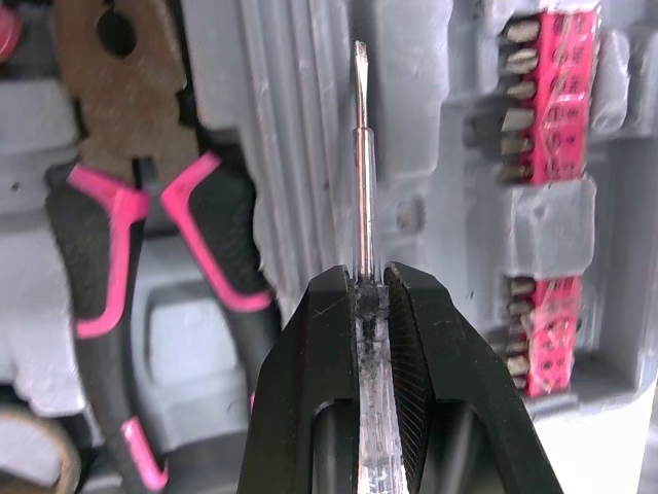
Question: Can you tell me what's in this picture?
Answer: A black gripper holds a slim, clear-handled screwdriver above a grey molded tray containing black-and-pink pliers and pink holders of driver bits.

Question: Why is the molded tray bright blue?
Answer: It isn't blue; it's grey.

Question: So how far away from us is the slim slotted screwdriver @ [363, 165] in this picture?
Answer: 102 millimetres

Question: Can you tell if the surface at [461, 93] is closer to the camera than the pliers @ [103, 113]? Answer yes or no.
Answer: No

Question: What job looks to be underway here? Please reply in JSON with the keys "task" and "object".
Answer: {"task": "picking up or putting away a tool in a toolkit tray", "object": "slim screwdriver with a clear handle"}

